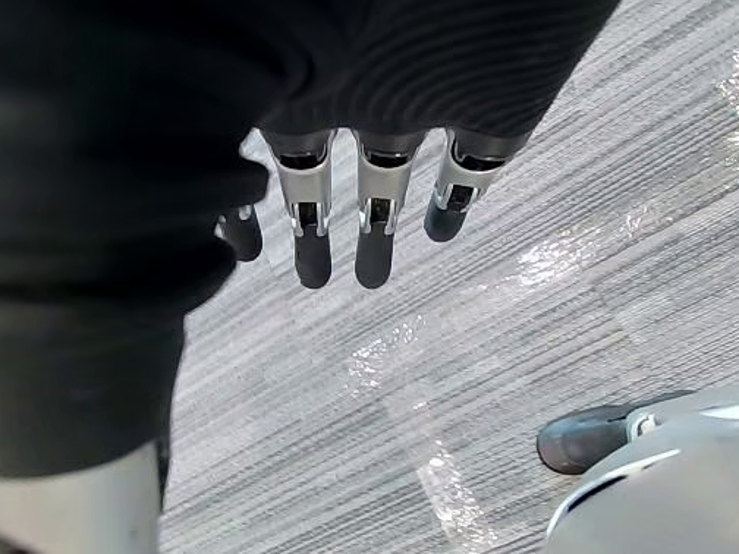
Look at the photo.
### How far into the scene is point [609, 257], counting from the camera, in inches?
I'd say 21.0 inches.

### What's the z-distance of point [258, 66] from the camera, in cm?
It's about 5.0 centimetres away.

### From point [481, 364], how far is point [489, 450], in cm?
My estimate is 10.2 centimetres.

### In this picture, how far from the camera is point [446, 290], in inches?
Looks like 22.9 inches.

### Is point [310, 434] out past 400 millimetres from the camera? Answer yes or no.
yes

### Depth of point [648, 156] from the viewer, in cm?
That's 54.0 centimetres.

